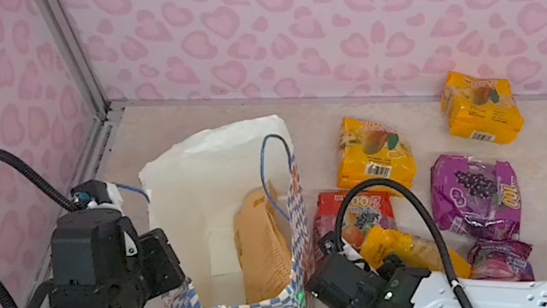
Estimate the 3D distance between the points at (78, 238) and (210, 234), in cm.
51.4
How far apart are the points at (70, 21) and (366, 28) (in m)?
0.556
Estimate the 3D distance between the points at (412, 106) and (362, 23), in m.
0.214
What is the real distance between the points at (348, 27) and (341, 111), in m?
0.180
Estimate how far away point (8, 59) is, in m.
0.961
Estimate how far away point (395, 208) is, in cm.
106.1
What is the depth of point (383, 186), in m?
0.753
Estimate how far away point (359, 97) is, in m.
1.251
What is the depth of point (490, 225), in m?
0.970
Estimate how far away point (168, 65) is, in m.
1.190
